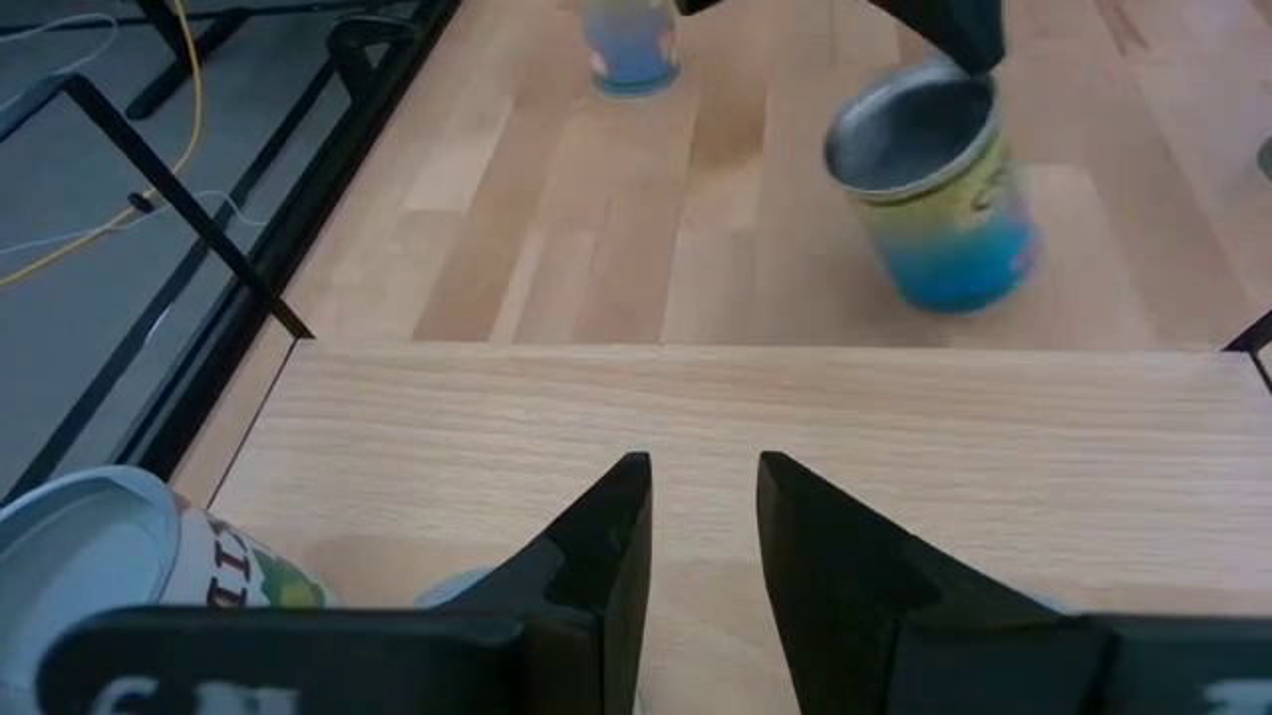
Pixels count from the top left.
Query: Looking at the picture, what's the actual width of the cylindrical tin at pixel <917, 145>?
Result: ~6.2 centimeters
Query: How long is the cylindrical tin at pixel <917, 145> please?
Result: ~11.4 centimeters
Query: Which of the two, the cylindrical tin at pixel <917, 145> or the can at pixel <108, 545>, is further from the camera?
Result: The cylindrical tin
